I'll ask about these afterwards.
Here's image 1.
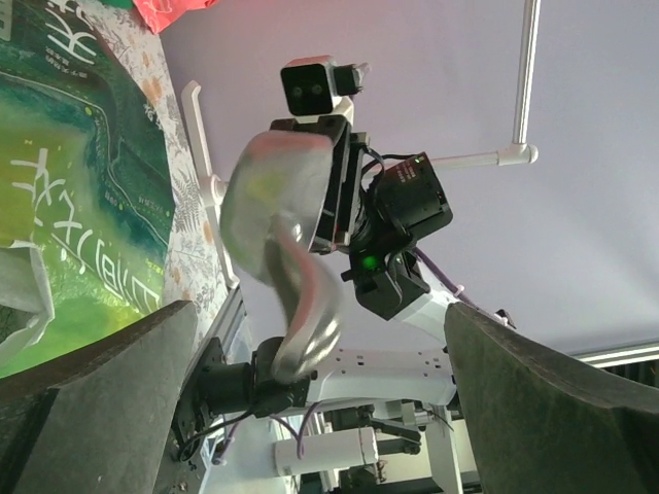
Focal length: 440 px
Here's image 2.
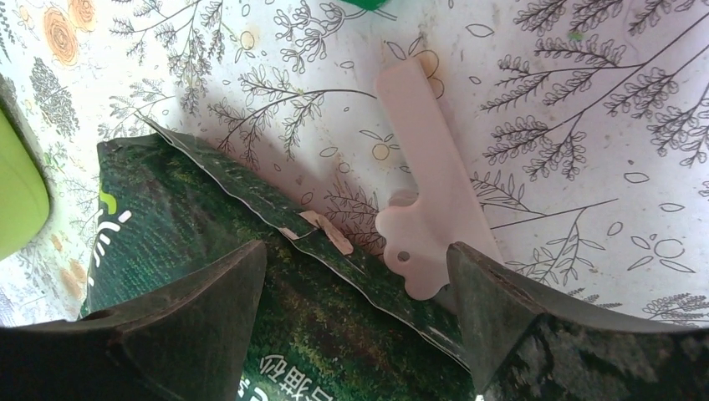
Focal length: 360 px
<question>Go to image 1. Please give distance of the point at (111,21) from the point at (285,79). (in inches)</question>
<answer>12.4</answer>
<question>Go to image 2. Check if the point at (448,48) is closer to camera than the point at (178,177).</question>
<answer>yes</answer>
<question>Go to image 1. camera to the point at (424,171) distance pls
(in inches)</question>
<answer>15.5</answer>
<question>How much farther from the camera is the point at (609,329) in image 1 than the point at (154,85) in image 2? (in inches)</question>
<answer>27.1</answer>
